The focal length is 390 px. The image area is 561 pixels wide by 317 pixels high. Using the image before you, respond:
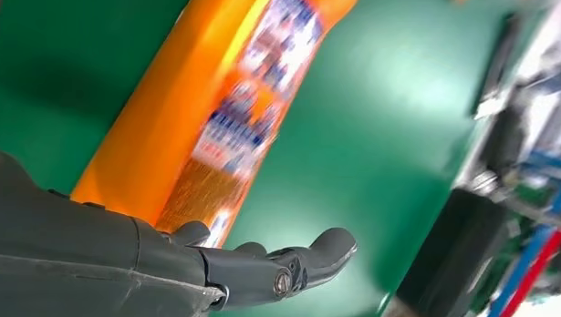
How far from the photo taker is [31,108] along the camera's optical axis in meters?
0.206

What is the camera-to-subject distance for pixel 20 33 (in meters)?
0.188

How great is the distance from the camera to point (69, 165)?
0.233 meters

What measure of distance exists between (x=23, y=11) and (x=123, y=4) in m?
0.052

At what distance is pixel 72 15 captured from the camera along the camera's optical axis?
202 millimetres

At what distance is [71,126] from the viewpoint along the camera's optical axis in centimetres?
22.4

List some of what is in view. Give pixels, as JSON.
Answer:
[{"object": "bottle", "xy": [236, 86]}]

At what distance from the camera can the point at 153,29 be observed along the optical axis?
0.772 feet

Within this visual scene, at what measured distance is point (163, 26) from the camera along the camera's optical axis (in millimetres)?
239

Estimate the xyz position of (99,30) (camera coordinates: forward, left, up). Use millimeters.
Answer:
(215, 102, 72)

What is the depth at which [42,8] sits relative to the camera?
190 millimetres

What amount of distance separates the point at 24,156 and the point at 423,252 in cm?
70.5

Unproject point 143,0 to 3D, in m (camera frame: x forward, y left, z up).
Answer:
(0.225, 0.081, 0.093)
